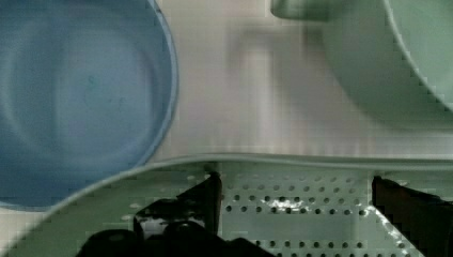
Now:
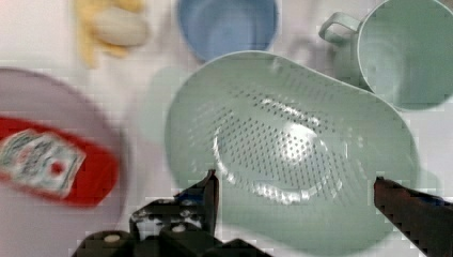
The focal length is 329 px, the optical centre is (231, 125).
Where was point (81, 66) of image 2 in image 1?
out of view
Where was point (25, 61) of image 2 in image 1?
out of view
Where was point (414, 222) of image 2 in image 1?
on the gripper
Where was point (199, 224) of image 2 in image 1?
on the gripper
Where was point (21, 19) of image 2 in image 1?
out of view
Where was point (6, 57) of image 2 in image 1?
out of view
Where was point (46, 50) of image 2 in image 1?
out of view
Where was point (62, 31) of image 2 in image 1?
out of view
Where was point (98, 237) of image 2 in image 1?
on the gripper
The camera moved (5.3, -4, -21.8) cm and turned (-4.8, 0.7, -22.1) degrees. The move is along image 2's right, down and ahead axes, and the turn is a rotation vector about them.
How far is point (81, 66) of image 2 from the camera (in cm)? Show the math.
Match in image 1: out of view, so can't triangulate
Depth by eye ≈ 41.1 cm
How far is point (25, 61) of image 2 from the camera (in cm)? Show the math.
Match in image 1: out of view, so can't triangulate
Depth by eye ≈ 41.6 cm
